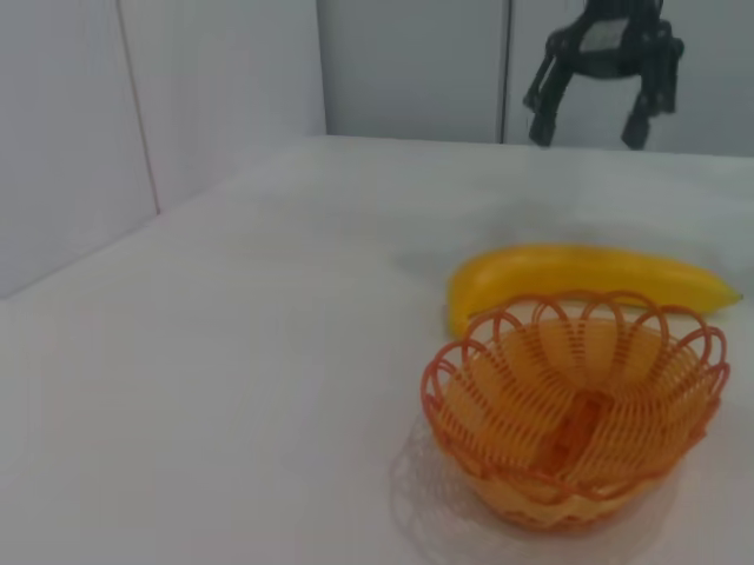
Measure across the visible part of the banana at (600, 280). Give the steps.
True size ≈ 17.1 cm
Endpoints: (445, 295), (707, 271)
Size in pixels = √((707 − 445)² + (295 − 271)²) = 263 px
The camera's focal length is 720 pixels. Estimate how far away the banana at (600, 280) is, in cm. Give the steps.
Depth = focal length × true size ÷ size in pixels = 720 × 17.1 ÷ 263 = 46.8 cm
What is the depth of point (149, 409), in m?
0.41
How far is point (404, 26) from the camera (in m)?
0.89
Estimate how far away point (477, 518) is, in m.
0.32
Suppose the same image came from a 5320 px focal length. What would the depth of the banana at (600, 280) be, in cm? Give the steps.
Depth = focal length × true size ÷ size in pixels = 5320 × 17.1 ÷ 263 = 345.9 cm
